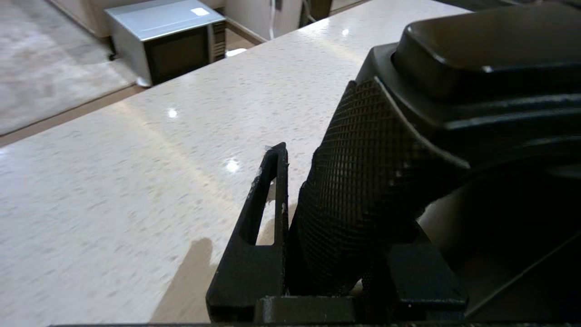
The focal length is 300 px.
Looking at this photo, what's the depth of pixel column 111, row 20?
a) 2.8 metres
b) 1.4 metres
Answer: b)
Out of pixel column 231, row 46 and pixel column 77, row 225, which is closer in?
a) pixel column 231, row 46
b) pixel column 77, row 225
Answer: b)
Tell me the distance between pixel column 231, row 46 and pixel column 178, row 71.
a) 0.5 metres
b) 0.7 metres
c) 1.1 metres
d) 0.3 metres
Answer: a)
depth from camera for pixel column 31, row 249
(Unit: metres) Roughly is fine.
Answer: 0.2 metres
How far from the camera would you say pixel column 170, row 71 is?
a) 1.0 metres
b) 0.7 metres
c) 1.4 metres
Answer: c)
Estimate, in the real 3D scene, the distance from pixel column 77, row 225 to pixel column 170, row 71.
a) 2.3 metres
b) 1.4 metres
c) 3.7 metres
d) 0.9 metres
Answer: b)
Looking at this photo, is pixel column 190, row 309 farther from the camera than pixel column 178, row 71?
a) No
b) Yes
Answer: a)
